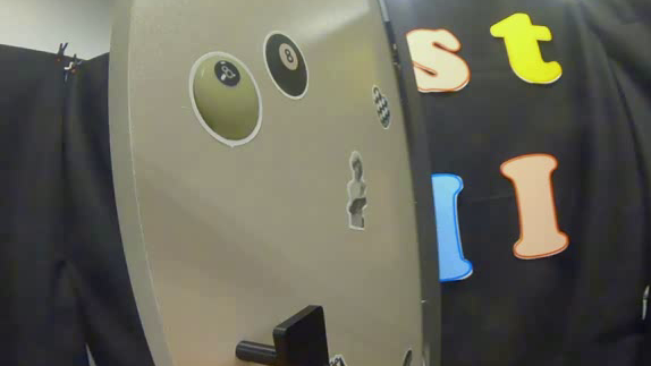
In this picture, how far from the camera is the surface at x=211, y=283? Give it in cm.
13.1 centimetres

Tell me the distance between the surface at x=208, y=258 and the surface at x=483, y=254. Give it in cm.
91.2 centimetres

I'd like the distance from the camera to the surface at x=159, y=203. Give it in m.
0.118 metres

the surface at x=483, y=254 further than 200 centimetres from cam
no

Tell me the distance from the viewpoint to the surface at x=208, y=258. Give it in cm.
13.2 centimetres

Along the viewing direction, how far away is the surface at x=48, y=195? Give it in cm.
93.3 centimetres

